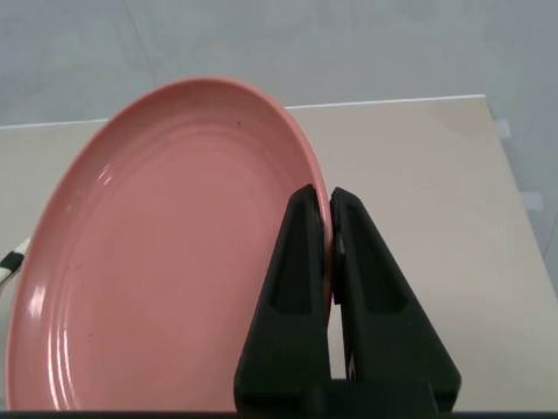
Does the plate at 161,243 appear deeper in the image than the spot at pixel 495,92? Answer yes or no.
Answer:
no
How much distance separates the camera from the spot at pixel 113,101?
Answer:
0.873 m
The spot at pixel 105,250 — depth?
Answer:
0.183 m
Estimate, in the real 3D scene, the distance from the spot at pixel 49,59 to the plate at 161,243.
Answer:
0.884 m
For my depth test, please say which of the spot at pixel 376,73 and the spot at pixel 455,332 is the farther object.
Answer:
the spot at pixel 376,73
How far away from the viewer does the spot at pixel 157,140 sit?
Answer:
0.178 m
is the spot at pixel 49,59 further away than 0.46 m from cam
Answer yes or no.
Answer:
yes
